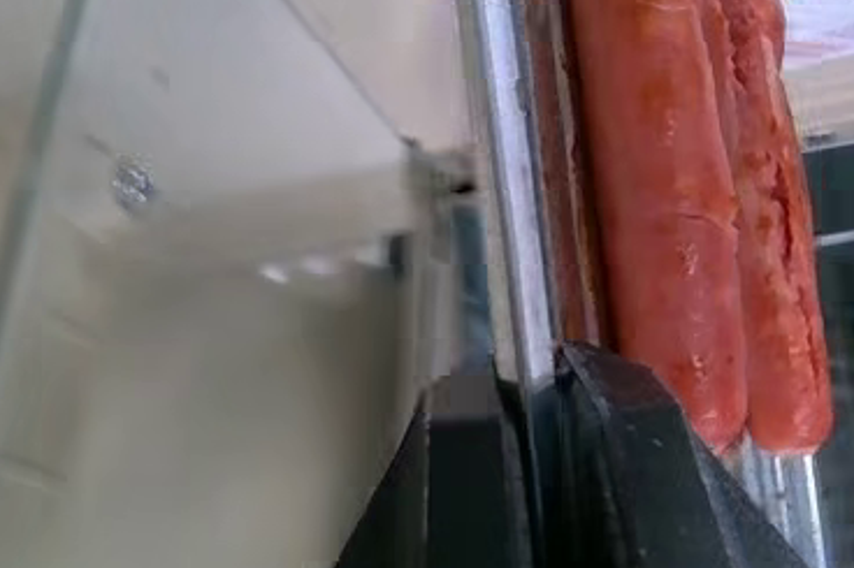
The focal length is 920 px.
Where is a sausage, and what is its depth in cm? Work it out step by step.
Position in the image: (660, 172)
Endpoints: (582, 106), (713, 90)
Apparent size = sqrt((713 - 582)^2 + (106 - 90)^2) = 132 px
Real size: about 1.7 cm
Distance = focal length * real size / apparent size = 920 * 1.7 / 132 = 11.8 cm
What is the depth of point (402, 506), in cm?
7.0
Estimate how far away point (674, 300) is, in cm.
11.2
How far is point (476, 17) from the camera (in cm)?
9.1
